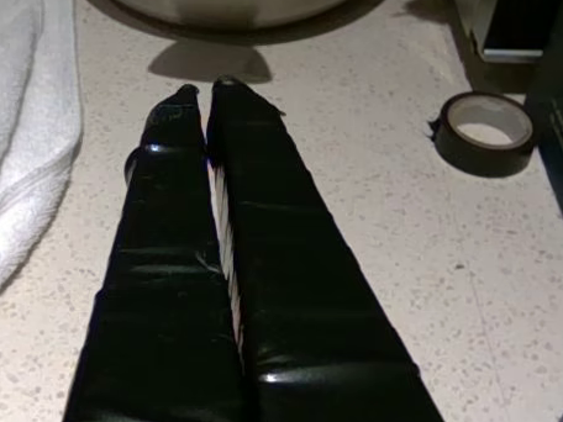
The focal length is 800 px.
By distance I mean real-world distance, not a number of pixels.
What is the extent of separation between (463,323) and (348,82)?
172mm

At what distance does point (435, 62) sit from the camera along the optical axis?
1.694ft

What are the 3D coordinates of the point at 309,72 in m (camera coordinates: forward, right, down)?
(0.502, 0.014, -0.087)

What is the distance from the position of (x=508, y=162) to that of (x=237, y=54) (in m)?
0.176

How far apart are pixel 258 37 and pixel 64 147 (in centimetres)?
16.2

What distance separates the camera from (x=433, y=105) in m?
0.489

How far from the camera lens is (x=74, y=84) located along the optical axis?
467mm

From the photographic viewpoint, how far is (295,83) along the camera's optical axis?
494 millimetres

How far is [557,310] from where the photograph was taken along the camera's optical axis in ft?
1.332

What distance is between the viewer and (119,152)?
440 mm

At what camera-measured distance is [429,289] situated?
15.87 inches

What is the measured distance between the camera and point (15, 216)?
15.34 inches

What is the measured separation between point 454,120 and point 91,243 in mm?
217

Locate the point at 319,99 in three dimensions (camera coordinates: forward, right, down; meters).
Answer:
(0.484, 0.019, -0.067)

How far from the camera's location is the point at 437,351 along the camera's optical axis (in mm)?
382

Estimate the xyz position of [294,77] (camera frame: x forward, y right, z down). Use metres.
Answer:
(0.497, 0.005, -0.083)
